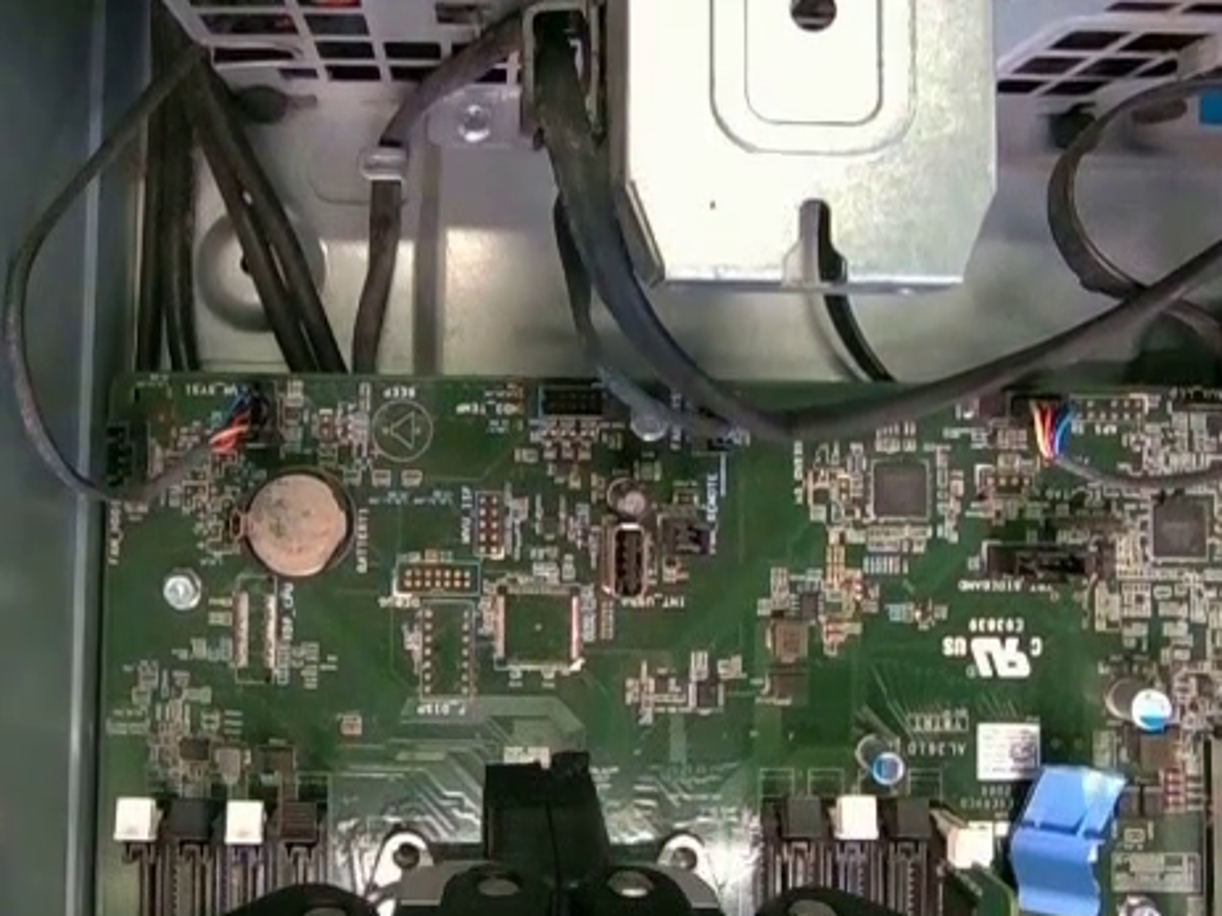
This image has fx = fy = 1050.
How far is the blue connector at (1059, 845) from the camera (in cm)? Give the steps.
True size ≈ 3.0 cm
Edges: (1047, 913), (1075, 766)
Apparent size = √((1075 - 1047)² + (913 - 766)²) = 150 px
Distance from the camera = focal length × true size / apparent size = 1050 × 3.0 / 150 = 21.0 cm
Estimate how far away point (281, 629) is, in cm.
21.2
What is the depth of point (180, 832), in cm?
19.4
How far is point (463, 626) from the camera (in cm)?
21.2
